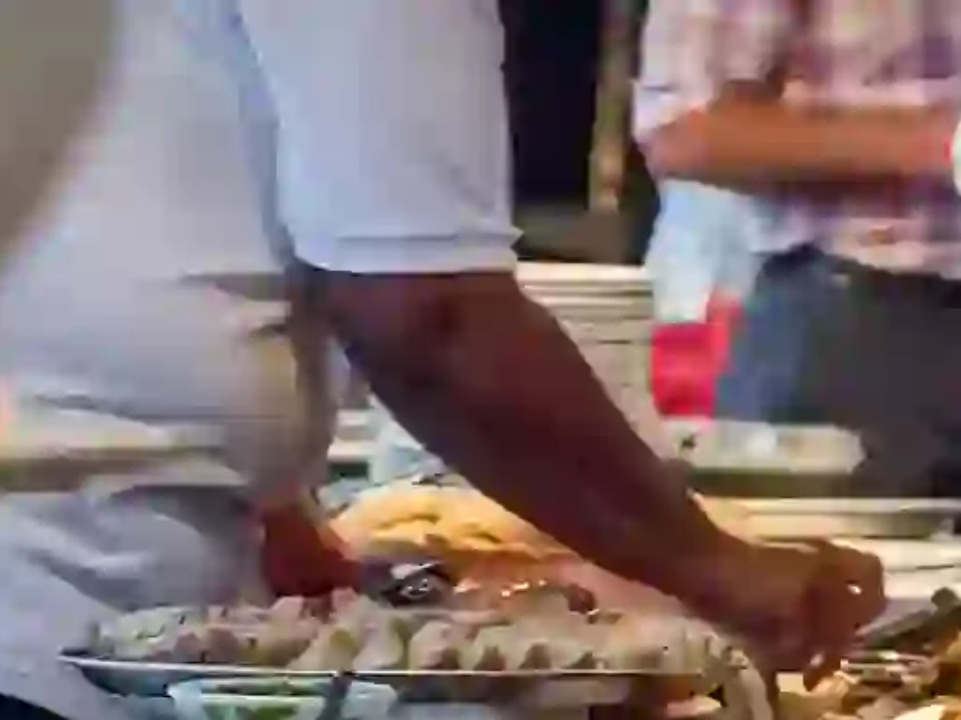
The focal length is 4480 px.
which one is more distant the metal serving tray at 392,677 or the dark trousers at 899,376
dark trousers
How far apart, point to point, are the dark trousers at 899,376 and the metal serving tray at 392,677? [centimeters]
231.2
